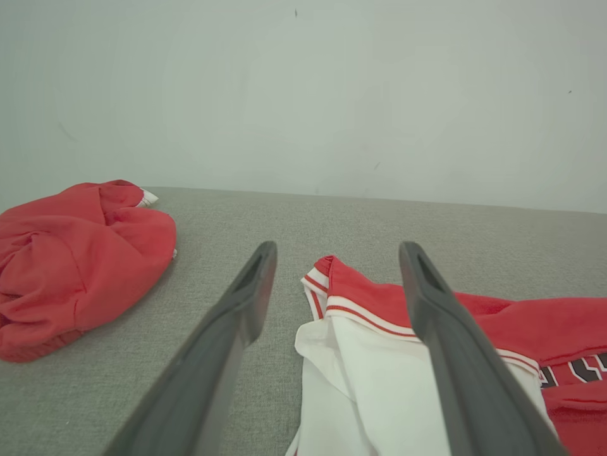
**From where the camera stands, is point <318, 158> or point <243, 58> closer? Answer in a sentence.**
That's point <243, 58>.

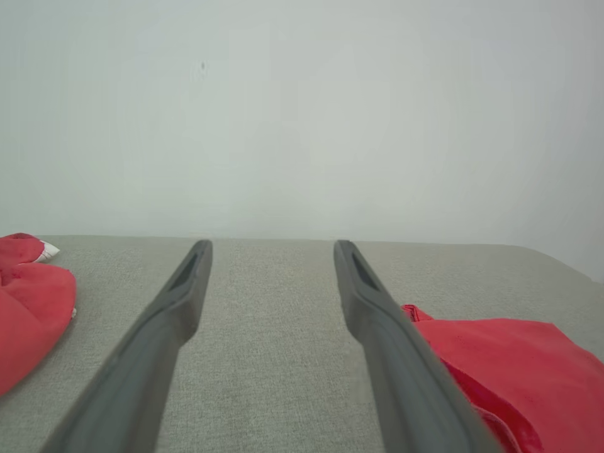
**From where the camera stands, is point <499, 250> or point <11, 370> closer? Answer in a sentence.**
That's point <11, 370>.

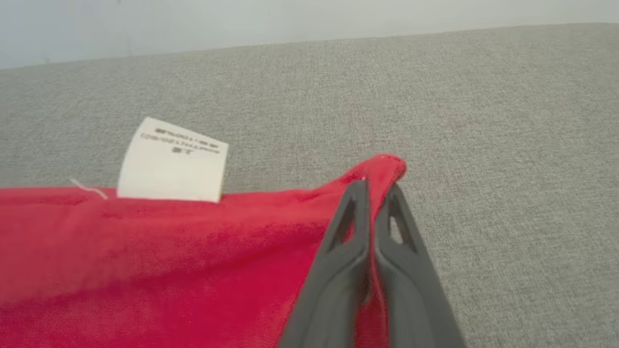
**From where the camera stands, is point <267, 97> or point <95, 49> closer? Answer in a sentence.**
That's point <267, 97>.

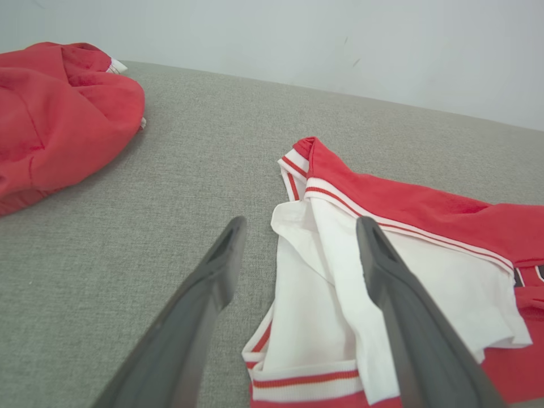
**From where the camera stands, is point <402, 211> or point <373, 272> closer? Answer in a sentence.**
That's point <373, 272>.

